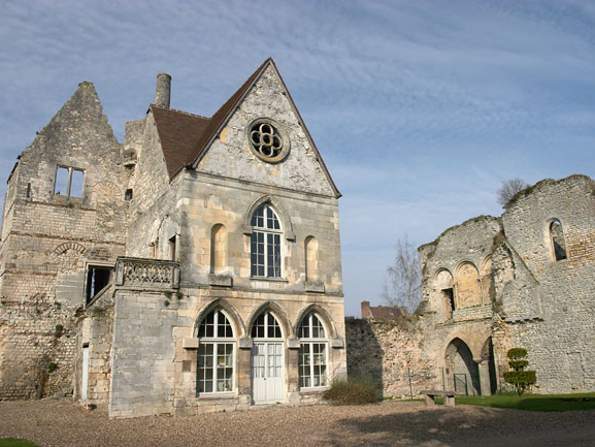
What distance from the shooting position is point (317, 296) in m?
16.0

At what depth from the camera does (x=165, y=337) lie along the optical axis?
43.4 ft

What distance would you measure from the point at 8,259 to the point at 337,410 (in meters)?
12.9

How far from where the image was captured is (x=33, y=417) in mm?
12826

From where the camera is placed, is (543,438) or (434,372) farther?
(434,372)

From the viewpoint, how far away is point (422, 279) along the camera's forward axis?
2348 centimetres

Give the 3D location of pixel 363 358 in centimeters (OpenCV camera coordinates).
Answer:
(246, 504, 1927)

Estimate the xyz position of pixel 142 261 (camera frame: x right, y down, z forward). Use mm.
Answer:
(-3989, 984, 13430)

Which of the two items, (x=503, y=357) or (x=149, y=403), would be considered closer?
(x=149, y=403)

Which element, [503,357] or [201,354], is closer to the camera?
[201,354]

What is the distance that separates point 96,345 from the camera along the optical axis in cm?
1429

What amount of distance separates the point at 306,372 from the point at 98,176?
11963mm

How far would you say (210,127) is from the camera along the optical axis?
1725cm

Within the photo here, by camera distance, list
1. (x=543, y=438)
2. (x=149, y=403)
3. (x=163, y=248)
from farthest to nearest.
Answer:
(x=163, y=248) > (x=149, y=403) > (x=543, y=438)

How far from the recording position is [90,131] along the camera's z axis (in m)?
21.4

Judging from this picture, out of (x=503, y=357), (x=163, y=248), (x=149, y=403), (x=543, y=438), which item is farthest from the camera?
(x=503, y=357)

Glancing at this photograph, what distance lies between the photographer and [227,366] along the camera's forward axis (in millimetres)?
14059

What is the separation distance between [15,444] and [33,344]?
1060 centimetres

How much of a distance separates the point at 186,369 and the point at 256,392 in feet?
7.37

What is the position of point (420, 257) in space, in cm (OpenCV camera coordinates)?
(576, 160, 2415)

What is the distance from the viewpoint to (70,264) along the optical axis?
64.3 feet

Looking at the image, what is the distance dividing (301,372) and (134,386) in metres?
4.96

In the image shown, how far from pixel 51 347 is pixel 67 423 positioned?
26.1 feet
